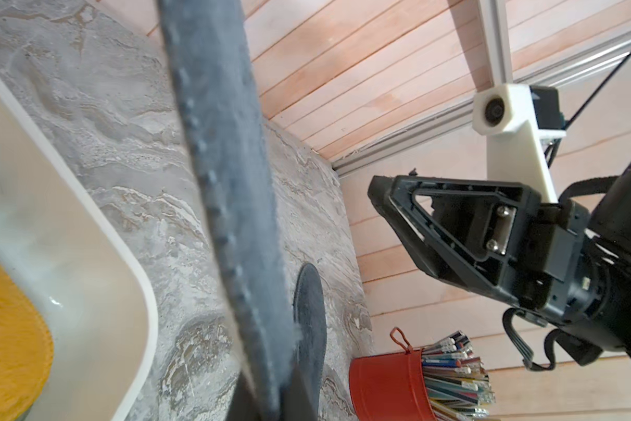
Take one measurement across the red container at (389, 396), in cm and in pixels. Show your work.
Real size ≈ 11.0 cm
Edge pixels: (350, 391), (422, 375)
Size in the image = √((422 − 350)² + (391 − 375)²) = 74 px
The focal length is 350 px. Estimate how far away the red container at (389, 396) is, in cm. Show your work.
Distance from the camera = focal length × real size / size in the image = 350 × 11.0 / 74 = 52.0 cm
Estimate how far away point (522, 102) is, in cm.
23.2
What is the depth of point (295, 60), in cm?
55.4
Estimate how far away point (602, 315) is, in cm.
21.5
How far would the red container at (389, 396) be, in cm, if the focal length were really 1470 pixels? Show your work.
Distance from the camera = focal length × real size / size in the image = 1470 × 11.0 / 74 = 218.5 cm
